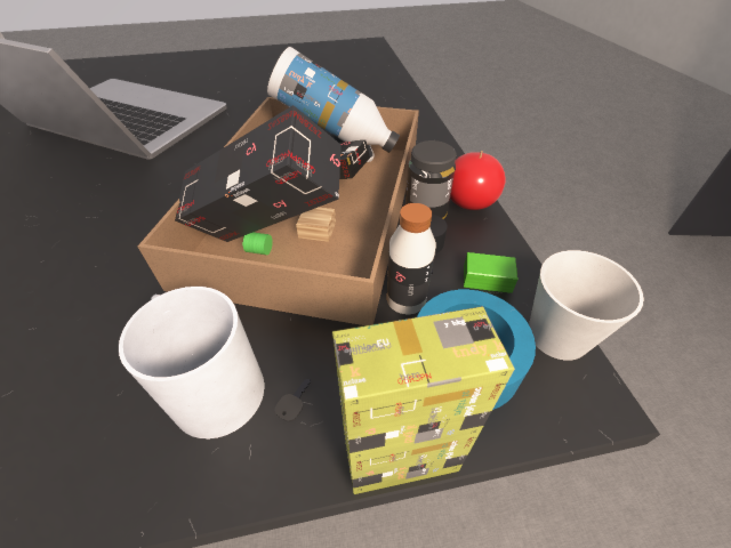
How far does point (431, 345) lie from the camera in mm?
221

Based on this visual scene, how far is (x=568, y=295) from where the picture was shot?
435mm

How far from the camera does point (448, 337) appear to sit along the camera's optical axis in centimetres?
22.4

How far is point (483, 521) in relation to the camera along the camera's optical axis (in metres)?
1.032

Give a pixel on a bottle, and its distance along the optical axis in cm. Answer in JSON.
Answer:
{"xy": [410, 259], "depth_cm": 39.2}

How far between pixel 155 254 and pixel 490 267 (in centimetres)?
37.9

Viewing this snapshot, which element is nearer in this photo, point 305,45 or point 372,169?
point 372,169

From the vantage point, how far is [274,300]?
449mm

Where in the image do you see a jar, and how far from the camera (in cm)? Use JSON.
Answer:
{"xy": [431, 176], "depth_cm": 50.2}

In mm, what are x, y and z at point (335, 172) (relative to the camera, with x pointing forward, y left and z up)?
(423, 32, 108)

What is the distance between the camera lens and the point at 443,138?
0.728 metres

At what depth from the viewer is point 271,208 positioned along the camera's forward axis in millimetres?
440

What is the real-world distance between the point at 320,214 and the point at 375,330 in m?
0.336

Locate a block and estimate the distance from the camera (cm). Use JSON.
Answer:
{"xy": [490, 272], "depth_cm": 46.4}

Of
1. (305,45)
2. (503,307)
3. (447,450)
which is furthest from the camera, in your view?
(305,45)

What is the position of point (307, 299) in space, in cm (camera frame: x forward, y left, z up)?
(43.4, 6.3, -2.8)

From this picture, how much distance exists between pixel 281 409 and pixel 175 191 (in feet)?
1.372

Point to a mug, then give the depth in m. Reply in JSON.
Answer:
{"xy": [184, 346], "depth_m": 0.383}

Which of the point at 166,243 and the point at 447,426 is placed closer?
the point at 447,426

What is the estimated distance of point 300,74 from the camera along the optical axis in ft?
1.732

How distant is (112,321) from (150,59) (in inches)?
33.49
